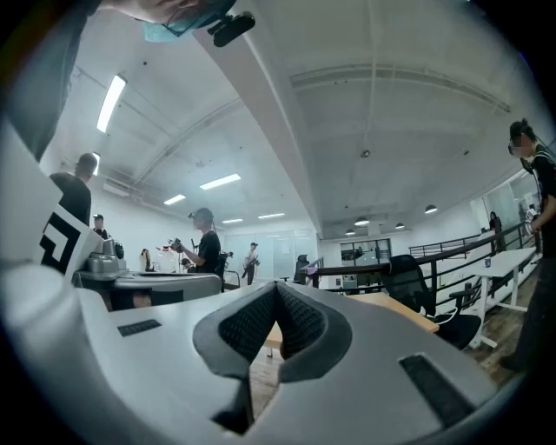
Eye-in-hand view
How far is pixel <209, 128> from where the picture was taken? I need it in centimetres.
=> ~233.4 centimetres
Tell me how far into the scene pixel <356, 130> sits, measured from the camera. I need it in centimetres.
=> ~221.0 centimetres
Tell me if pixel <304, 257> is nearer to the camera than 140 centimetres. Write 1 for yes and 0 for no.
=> 0
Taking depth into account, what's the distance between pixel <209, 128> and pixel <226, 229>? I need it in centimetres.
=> ~553.7 centimetres
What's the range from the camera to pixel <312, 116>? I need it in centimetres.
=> ~207.8 centimetres
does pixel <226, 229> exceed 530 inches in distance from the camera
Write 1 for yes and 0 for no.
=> 0
